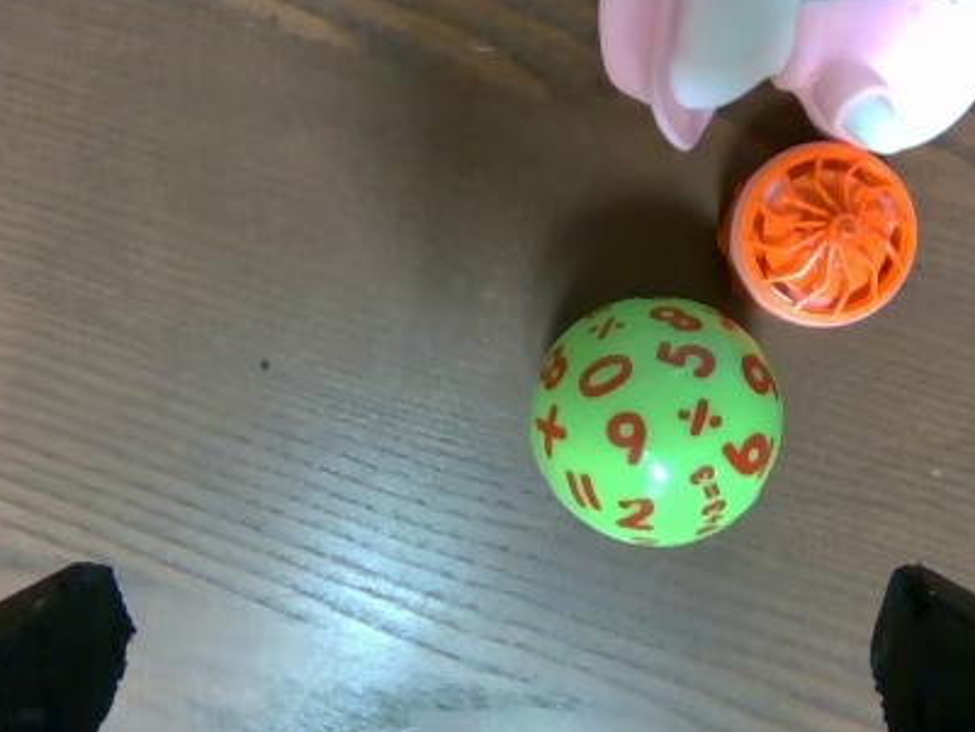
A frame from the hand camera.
the ball at (660, 397) width estimate - 60 mm
distance the pink-white duck toy at (864, 25) to the ball at (660, 397) - 107 mm
